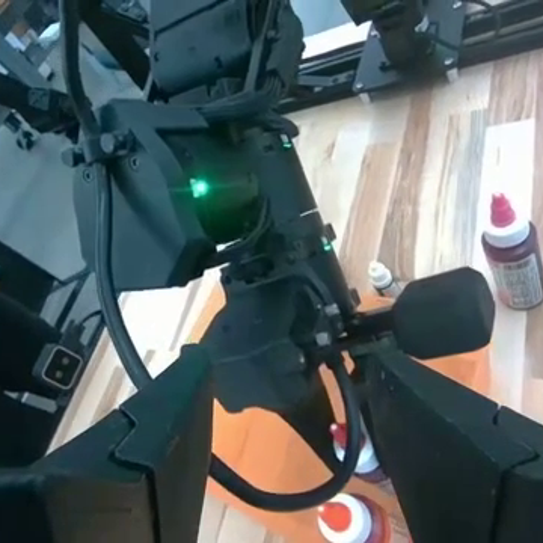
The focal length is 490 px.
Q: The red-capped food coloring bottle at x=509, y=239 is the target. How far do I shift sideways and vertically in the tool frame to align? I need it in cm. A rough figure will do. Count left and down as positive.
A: (-17, 4)
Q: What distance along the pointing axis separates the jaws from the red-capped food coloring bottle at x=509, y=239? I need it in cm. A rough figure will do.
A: 21
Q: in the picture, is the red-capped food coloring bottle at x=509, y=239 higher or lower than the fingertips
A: higher
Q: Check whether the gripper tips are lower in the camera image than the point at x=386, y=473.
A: no
